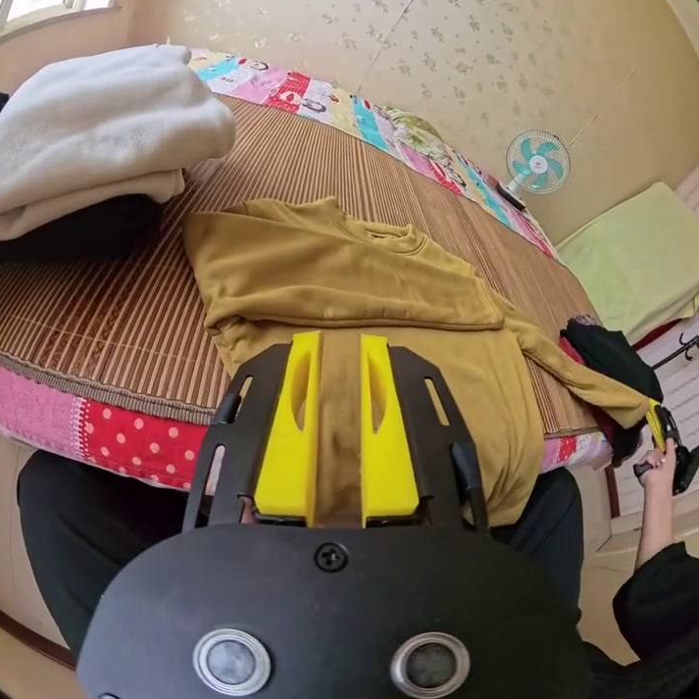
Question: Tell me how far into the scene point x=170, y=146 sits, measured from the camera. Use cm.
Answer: Approximately 16.4 centimetres.

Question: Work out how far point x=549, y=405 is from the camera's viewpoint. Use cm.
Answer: Approximately 49.0 centimetres.

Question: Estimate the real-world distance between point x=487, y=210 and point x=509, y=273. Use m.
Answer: Approximately 0.467 metres.

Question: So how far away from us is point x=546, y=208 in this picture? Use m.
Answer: Approximately 1.716 metres.

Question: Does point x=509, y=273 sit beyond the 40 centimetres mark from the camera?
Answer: Yes.

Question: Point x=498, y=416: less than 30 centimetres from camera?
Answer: No.

